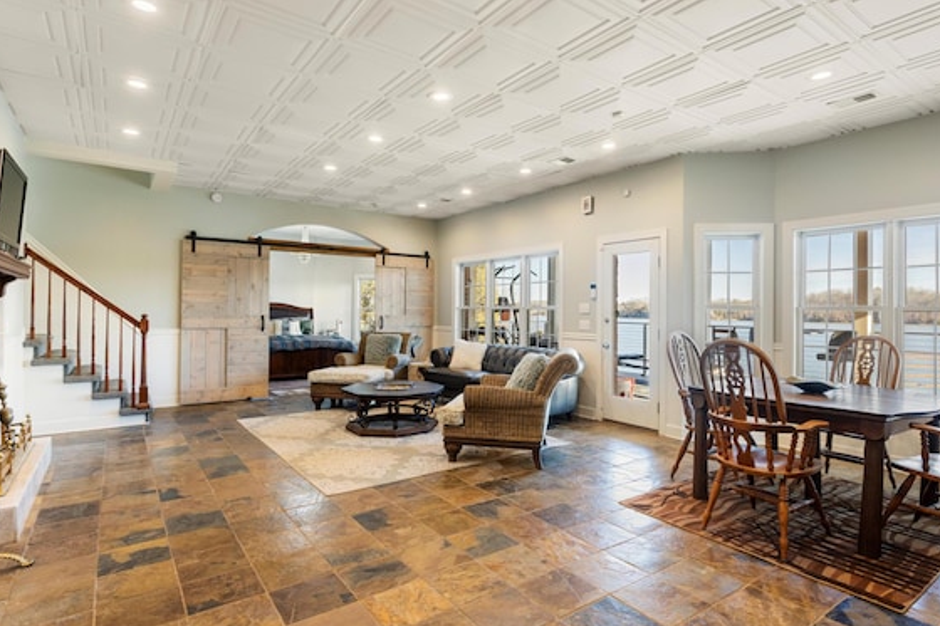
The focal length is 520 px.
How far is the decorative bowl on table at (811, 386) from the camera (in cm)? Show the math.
Endpoints: (789, 385), (835, 387)
Physical size ~ 30.2 cm
Size in pixels = sqrt((835 - 789)**2 + (387 - 385)**2) = 46 px
Depth = focal length * physical size / size in pixels = 520 * 30.2 / 46 = 341.4 cm
